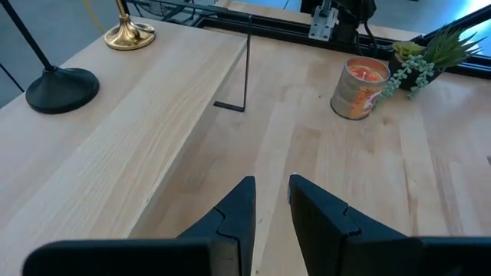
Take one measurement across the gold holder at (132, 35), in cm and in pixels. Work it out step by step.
Real size: about 4.7 cm
Edges: (111, 48), (133, 22)
Size in pixels = sqrt((133 - 111)^2 + (48 - 22)^2) = 34 px
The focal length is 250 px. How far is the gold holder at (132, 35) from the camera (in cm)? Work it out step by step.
Distance = focal length * real size / size in pixels = 250 * 4.7 / 34 = 34.6 cm
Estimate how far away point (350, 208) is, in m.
0.073
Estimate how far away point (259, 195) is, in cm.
36.3
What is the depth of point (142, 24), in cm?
36.5
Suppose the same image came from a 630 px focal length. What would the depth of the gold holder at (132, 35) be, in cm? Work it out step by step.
Distance = focal length * real size / size in pixels = 630 * 4.7 / 34 = 87.1 cm
